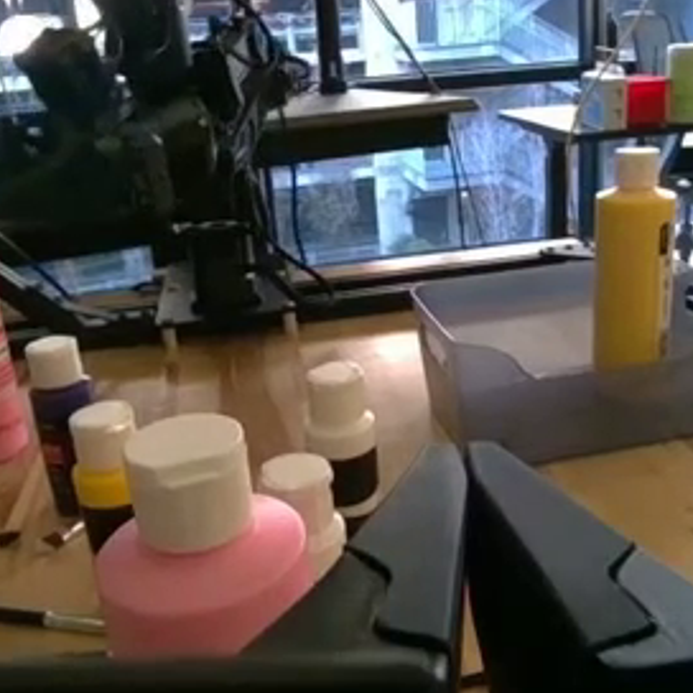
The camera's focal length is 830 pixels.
<question>Suppose the right side of the image were blacked out. Would the pink bottle at [202, 564] be hidden?</question>
<answer>No</answer>
<question>From the viewpoint of someone looking back toward the camera, is the pink bottle at [202, 564] right of the yellow bottle at [638, 205]?</question>
<answer>Yes</answer>
<question>If a function returns true when its first argument is farther from the camera, does `check(the yellow bottle at [638, 205], the pink bottle at [202, 564])` return true?</question>
<answer>Yes</answer>
<question>Starting at the camera, which would the arm touch after the shorter straight move, the pink bottle at [202, 564] or the yellow bottle at [638, 205]?</question>
<answer>The pink bottle</answer>
